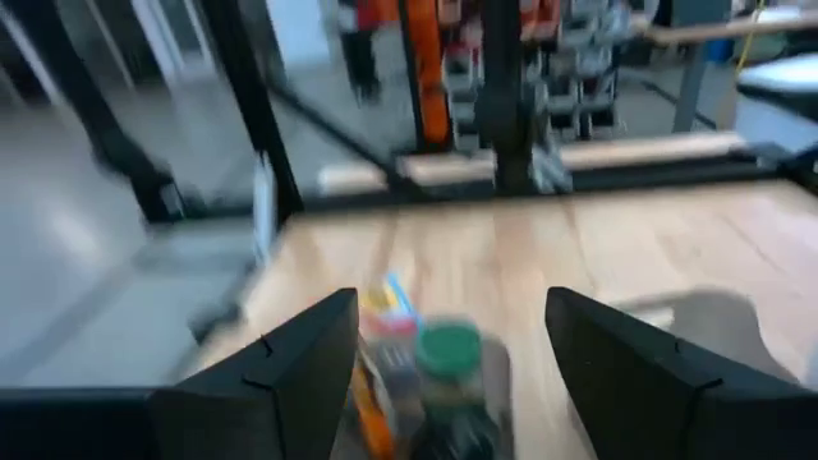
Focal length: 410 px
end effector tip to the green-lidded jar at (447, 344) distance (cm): 16.1
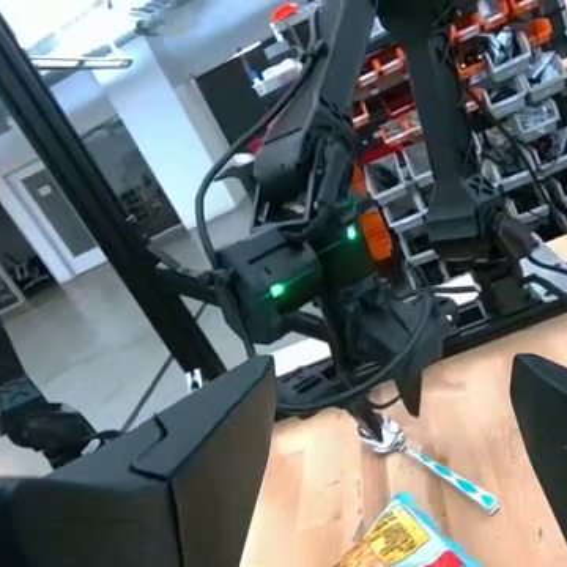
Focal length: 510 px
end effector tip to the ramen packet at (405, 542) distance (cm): 29.9
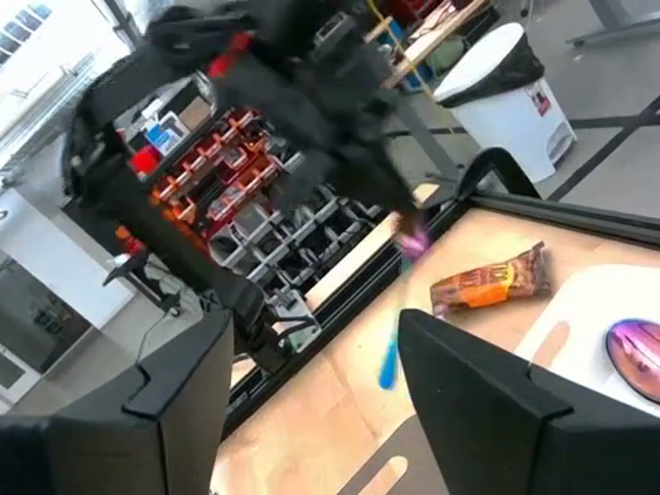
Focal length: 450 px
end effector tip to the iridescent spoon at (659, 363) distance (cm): 31.4
